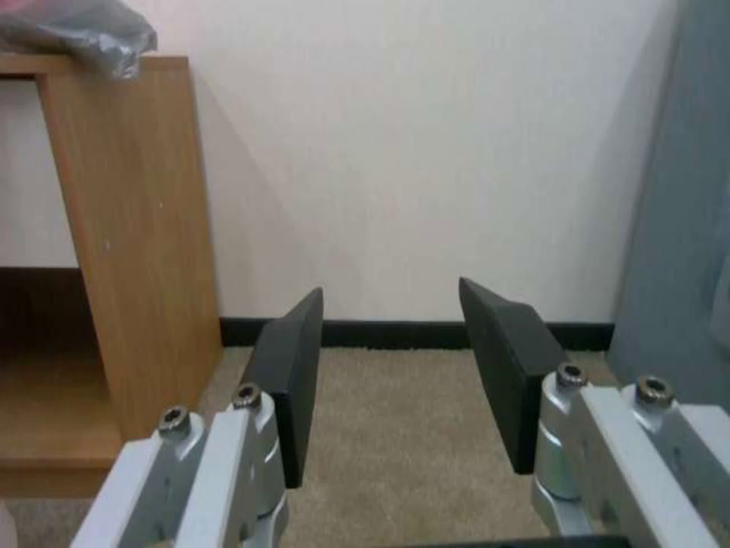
From the camera, how far is the point at (670, 291)? Answer in a sentence.
Answer: The picture puts the point at (670, 291) at a depth of 56 cm.
the point at (341, 98) further from lens than the point at (131, 163)
Answer: Yes.
i need the depth for the grey crumple
Answer in a sentence.
Answer: Looking through the camera, the grey crumple is about 38 cm away.
